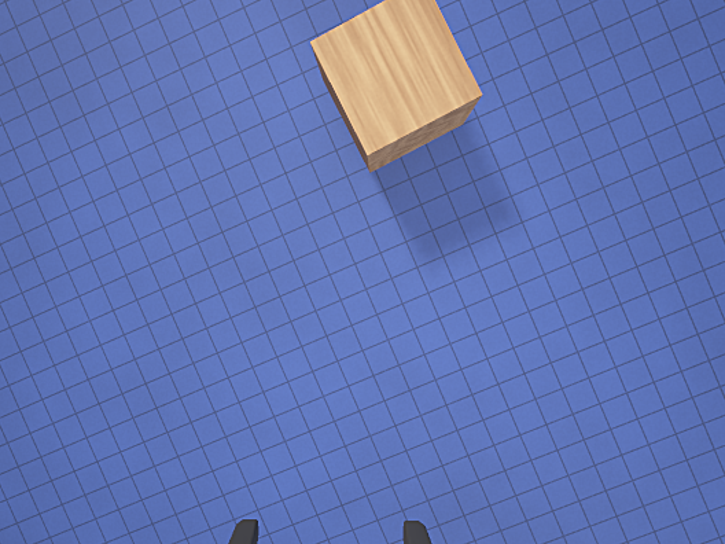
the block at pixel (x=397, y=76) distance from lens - 5.2 in.
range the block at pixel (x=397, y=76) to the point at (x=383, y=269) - 2.3 in.
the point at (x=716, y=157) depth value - 6.3 in.
